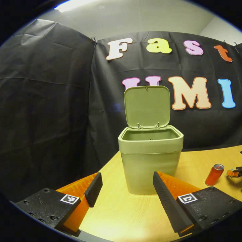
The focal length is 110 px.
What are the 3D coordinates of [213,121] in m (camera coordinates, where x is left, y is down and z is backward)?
(-0.729, -0.003, -0.605)

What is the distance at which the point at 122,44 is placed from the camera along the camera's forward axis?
0.752 metres

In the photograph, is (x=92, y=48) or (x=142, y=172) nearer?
(x=142, y=172)

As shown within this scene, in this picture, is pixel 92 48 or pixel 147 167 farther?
pixel 92 48

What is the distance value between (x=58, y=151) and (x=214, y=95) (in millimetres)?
1237

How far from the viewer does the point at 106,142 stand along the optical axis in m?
0.964

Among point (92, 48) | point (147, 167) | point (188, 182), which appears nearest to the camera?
point (147, 167)

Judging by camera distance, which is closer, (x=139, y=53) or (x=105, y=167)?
(x=105, y=167)

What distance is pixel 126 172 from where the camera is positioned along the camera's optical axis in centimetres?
30.7

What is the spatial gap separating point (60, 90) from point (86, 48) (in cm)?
56.1

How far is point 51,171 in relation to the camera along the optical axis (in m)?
0.507

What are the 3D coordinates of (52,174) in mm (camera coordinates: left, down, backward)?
(459, 396, -502)

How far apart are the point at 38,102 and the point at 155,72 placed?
0.824m

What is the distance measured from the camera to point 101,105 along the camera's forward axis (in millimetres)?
919

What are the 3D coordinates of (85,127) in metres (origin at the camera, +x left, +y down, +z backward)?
(0.305, 0.057, -0.886)

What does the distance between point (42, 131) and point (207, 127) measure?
114.0 cm

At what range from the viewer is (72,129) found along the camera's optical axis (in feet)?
2.380

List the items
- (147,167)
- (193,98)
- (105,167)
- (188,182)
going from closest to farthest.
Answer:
(147,167) < (188,182) < (105,167) < (193,98)

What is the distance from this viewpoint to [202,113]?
640mm

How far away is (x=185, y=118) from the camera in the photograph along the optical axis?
0.706m

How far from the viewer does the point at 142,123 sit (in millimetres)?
432

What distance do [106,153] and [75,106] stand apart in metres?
0.573

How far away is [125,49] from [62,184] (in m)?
1.350
